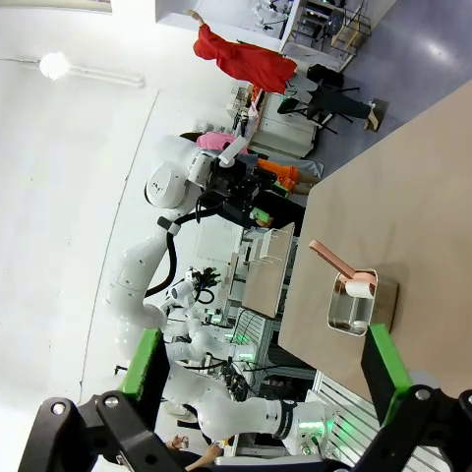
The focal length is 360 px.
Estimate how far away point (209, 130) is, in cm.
557.9
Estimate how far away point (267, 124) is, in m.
3.989
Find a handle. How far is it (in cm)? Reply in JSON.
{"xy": [324, 253], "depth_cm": 67.1}
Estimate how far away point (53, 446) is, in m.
0.075
